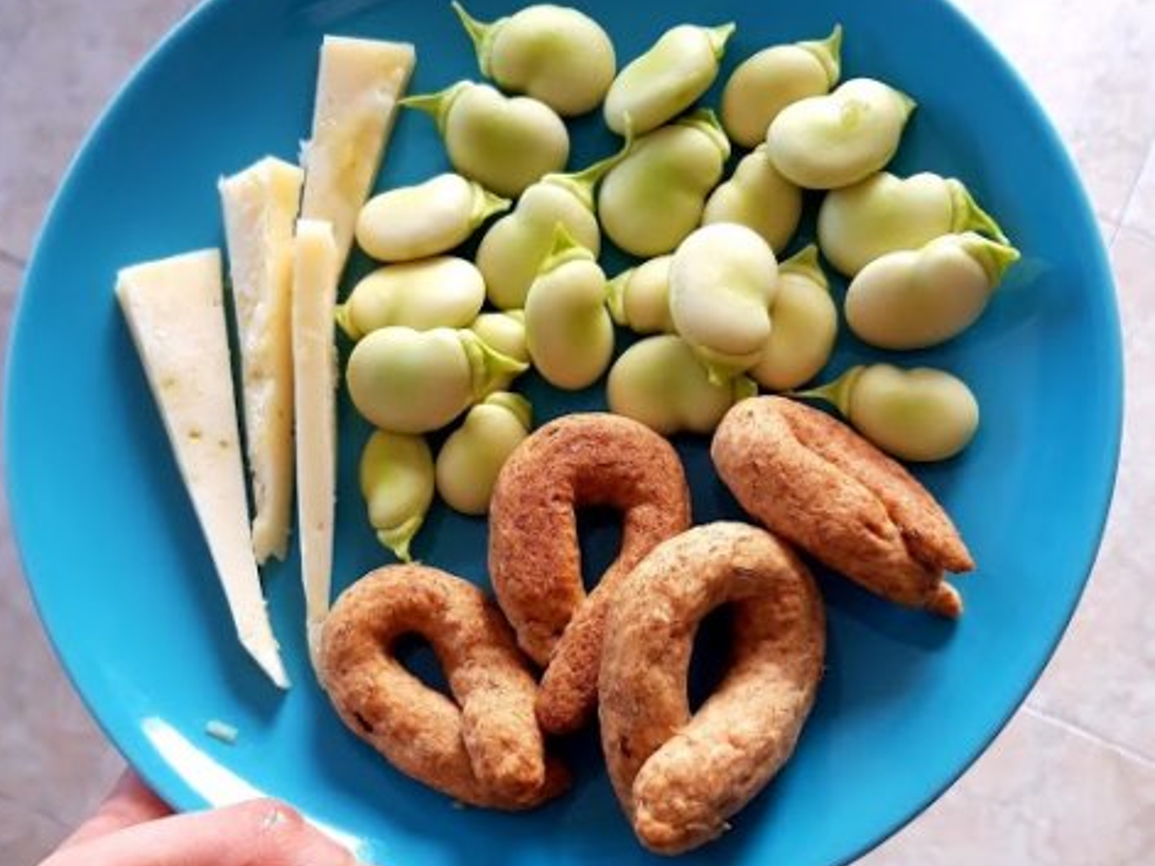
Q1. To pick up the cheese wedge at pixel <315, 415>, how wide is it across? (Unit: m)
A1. Maybe 0.007 meters.

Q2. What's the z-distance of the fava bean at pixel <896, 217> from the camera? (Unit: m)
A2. Estimated at 0.433 meters.

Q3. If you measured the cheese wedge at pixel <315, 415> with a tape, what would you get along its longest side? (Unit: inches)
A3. 3.3 inches, roughly.

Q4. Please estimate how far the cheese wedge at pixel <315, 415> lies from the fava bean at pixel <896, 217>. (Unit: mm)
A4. The distance is about 113 millimeters.

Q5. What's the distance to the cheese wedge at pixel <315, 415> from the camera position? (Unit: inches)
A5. 17.7 inches from the camera.

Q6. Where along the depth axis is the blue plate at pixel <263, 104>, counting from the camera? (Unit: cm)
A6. The blue plate at pixel <263, 104> sits about 46.4 centimeters away.

